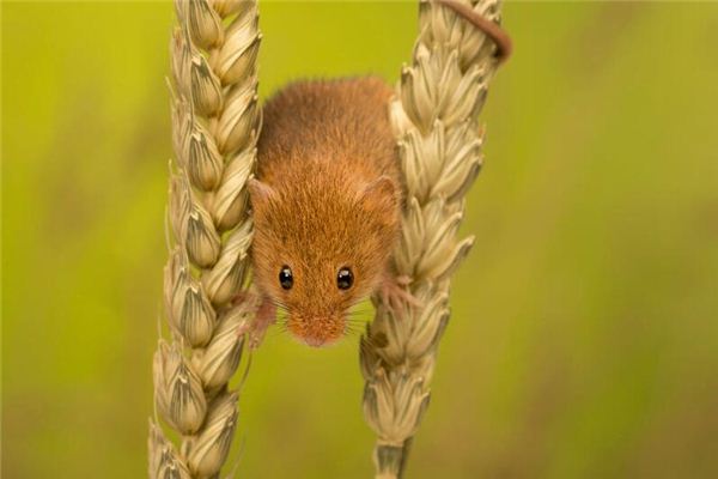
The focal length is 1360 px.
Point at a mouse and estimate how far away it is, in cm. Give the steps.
Location: (323, 204)
Endpoints: (309, 345), (338, 79)
Size in pixels = √((338 − 309)² + (345 − 79)²) = 268 px
Physical size ≈ 3.4 cm
Depth = focal length × physical size ÷ size in pixels = 1360 × 3.4 ÷ 268 = 17.3 cm
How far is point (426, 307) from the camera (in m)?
0.166
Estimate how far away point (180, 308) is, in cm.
15.5
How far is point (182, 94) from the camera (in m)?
0.155
